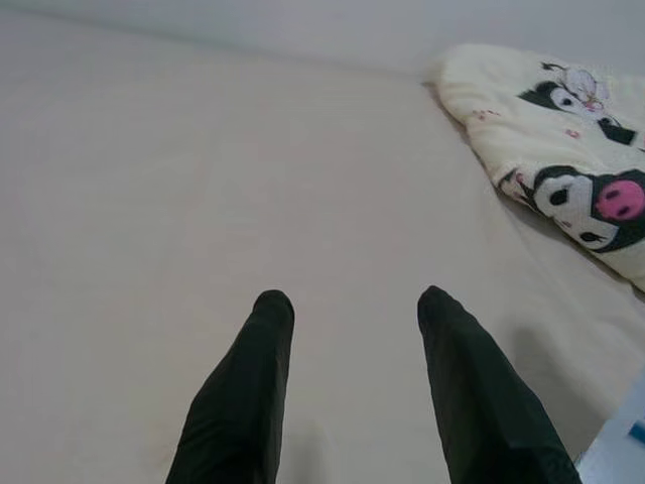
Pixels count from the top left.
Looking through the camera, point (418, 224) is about 440mm away.
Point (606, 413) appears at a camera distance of 303mm.
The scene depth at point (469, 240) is 433mm.
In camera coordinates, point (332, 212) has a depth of 433mm.
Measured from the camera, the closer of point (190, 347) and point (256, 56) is point (190, 347).
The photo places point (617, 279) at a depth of 420mm.
